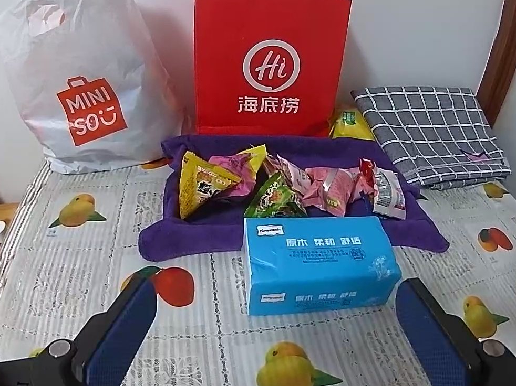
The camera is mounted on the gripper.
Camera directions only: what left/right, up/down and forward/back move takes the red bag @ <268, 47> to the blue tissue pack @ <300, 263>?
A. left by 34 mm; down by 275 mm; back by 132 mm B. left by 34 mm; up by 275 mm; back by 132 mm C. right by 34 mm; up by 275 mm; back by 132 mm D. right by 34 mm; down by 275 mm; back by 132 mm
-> D.
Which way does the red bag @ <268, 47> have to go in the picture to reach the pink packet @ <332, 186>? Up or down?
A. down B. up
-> A.
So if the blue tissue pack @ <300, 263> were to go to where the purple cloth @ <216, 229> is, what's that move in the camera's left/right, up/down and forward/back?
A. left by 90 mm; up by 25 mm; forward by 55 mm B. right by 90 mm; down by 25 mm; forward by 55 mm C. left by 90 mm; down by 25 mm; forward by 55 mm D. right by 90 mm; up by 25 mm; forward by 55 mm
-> A.
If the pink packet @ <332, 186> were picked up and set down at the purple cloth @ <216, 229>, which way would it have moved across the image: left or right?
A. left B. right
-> A.
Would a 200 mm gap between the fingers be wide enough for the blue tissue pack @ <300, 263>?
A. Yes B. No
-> A.
